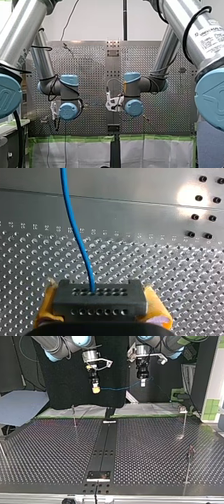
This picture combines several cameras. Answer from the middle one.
- Distance of pixel x=200, y=200 from the lens?
- around 43.1cm
- Depth of pixel x=71, y=265 from the viewer?
- around 45.3cm
- Camera distance of pixel x=129, y=177?
- around 41.8cm
- the depth at pixel x=133, y=223?
- around 43.9cm
- Find the depth of pixel x=122, y=233.
- around 44.3cm
- please estimate depth for pixel x=121, y=250
- around 45.1cm
